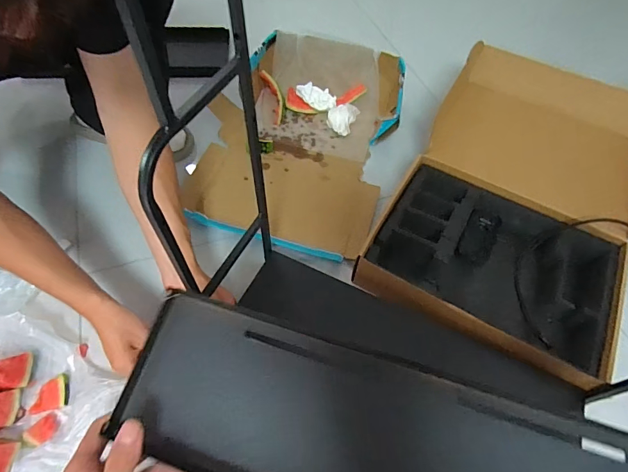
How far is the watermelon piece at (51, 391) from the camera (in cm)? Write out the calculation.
Endpoints: (28, 410), (69, 388)
Physical size ≈ 6.3 cm
Apparent size = √((69 − 28)² + (410 − 388)²) = 47 px
Focal length ≈ 400 px
Distance = focal length × physical size / apparent size = 400 × 6.3 / 47 = 53.6 cm
